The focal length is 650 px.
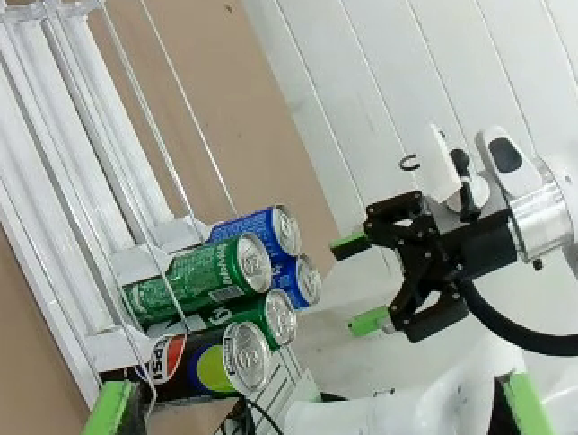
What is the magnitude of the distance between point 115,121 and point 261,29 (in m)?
1.463

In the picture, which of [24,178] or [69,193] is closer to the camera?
[24,178]

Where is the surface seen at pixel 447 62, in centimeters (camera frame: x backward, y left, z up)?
(-185.4, -47.6, 45.3)

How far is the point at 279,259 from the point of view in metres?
0.591

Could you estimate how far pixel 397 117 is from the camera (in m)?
1.955

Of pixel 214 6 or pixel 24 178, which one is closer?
pixel 24 178

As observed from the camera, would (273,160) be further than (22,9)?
Yes

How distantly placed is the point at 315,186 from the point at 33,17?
0.613 meters

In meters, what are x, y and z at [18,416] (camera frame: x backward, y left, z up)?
(-0.437, 0.196, -0.149)

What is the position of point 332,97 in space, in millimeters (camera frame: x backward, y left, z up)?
(-2007, -140, 370)

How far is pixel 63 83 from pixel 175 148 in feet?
0.595

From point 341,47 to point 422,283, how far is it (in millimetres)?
1490

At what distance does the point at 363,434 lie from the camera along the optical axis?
3.222 feet

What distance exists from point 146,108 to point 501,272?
1.545 meters

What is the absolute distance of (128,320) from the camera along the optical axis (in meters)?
0.561

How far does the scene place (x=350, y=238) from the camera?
0.651 metres

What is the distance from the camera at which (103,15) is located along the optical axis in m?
0.681

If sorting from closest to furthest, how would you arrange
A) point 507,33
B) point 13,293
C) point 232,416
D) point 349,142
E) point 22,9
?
point 13,293
point 22,9
point 232,416
point 507,33
point 349,142

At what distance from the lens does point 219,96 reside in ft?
2.891

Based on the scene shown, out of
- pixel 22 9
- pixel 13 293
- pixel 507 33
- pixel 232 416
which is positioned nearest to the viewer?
pixel 13 293

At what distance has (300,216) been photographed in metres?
0.999

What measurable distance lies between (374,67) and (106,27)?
1.353 metres

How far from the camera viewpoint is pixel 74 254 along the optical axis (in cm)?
52.9
